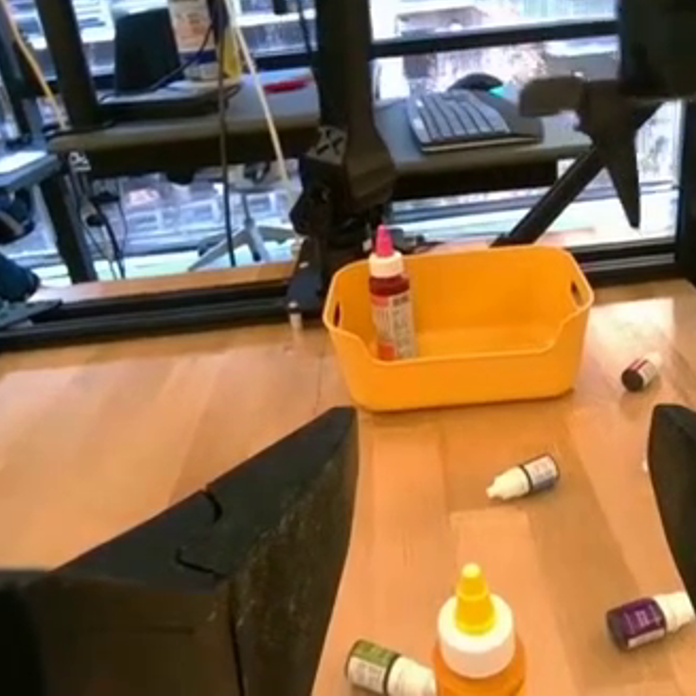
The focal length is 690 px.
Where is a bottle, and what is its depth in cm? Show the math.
Position in the image: (476, 656)
Edges: (438, 630), (514, 630)
Size in the image = 514 − 438 = 76 px
Real size ≈ 2.7 cm
Depth = focal length × real size / size in the image = 690 × 2.7 / 76 = 24.5 cm
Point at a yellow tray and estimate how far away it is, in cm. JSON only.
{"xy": [499, 296], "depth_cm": 62.4}
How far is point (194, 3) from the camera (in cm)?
123.5
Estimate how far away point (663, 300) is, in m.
0.68
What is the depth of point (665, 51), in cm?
39.6
